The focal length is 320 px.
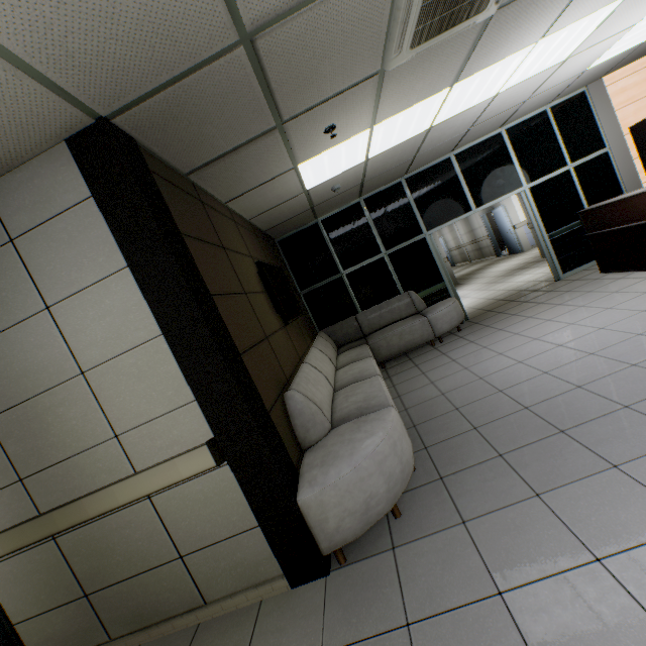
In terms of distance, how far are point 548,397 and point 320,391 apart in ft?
7.12

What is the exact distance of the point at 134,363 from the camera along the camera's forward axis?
7.07 ft

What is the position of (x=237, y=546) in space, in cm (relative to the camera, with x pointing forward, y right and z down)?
(225, -60, 156)

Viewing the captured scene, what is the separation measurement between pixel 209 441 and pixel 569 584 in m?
2.07

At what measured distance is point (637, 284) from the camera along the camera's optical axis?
465cm

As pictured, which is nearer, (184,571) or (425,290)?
(184,571)

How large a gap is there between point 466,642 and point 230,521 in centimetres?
150

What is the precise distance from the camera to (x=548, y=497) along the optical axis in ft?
6.66

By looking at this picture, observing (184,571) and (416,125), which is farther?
(416,125)

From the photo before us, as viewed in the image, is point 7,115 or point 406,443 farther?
point 406,443

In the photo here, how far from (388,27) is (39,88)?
225 centimetres

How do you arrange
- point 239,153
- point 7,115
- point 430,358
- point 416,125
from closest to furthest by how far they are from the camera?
1. point 7,115
2. point 239,153
3. point 416,125
4. point 430,358

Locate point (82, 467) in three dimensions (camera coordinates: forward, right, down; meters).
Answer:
(2.26, -1.69, 1.02)

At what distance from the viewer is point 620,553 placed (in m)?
1.57

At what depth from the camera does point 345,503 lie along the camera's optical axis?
2.19 meters

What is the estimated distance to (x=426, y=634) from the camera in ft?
5.27

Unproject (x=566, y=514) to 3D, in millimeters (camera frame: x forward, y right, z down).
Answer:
(1874, 1414, 1110)

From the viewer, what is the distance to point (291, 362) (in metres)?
3.80

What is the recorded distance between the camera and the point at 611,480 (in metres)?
1.95

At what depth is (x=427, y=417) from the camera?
3.67 metres

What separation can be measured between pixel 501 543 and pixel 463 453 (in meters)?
0.94

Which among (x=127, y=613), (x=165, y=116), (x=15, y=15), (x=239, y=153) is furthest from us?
(x=239, y=153)

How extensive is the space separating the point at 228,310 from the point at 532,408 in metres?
2.86
